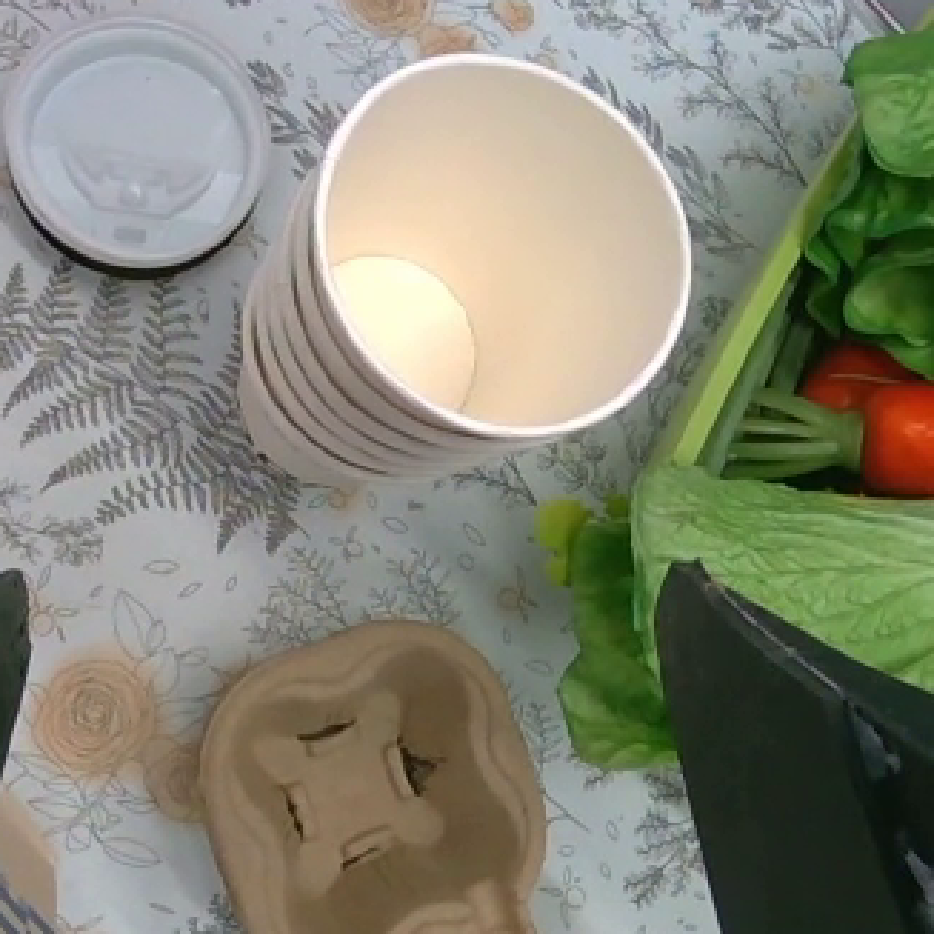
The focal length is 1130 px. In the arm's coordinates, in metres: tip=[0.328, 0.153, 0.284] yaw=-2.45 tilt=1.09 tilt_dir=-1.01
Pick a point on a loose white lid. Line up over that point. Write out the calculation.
Loose white lid: at (138, 144)
Where the gripper would land: (168, 655)
Offset right in the image ~ -0.020 m
Offset up in the image ~ 0.179 m
Image right, in the arm's axes = (cos(yaw), sin(yaw)) = (cos(-2.45), sin(-2.45)) = (-0.770, -0.638)
Image up, in the arm's axes = (-sin(yaw), cos(yaw)) = (0.638, -0.770)
Move = offset right * image right + offset up * image up = -0.020 * (-0.770, -0.638) + 0.179 * (0.638, -0.770) = (0.130, -0.125) m
Goal = tip + move = (0.328, 0.153) + (0.130, -0.125) = (0.458, 0.028) m
Distance to move = sqrt(0.130**2 + (-0.125)**2) = 0.180 m
Lined up to begin with (within 0.02 m)? 0.180 >= 0.02, so no
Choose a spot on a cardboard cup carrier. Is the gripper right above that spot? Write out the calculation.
Cardboard cup carrier: at (427, 898)
Where the gripper would land: (168, 655)
Offset right in the image ~ 0.081 m
Offset up in the image ~ -0.078 m
Image right, in the arm's axes = (cos(yaw), sin(yaw)) = (cos(-2.45), sin(-2.45)) = (-0.770, -0.638)
Image up, in the arm's axes = (-sin(yaw), cos(yaw)) = (0.638, -0.770)
Move = offset right * image right + offset up * image up = 0.081 * (-0.770, -0.638) + (-0.078) * (0.638, -0.770) = (-0.112, 0.008) m
Goal = tip + move = (0.328, 0.153) + (-0.112, 0.008) = (0.216, 0.161) m
Distance to move = sqrt((-0.112)**2 + 0.008**2) = 0.112 m
Lined up (within 0.02 m)? 0.112 >= 0.02, so no
